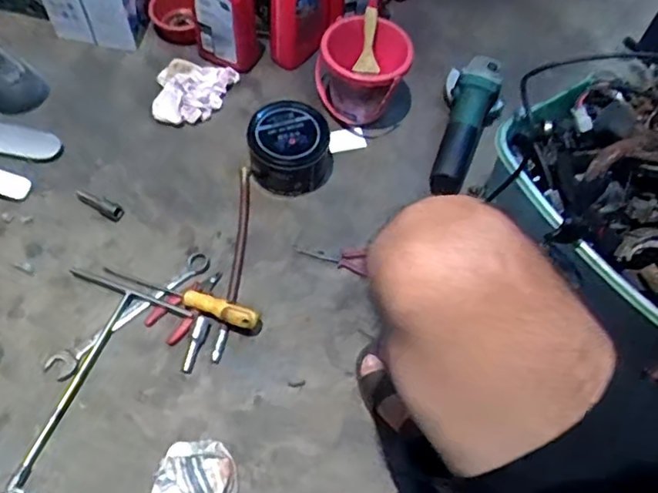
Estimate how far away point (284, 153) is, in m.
0.864
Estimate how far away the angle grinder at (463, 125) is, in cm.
96.8
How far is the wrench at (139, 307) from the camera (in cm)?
79.9
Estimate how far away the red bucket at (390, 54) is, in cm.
97.3
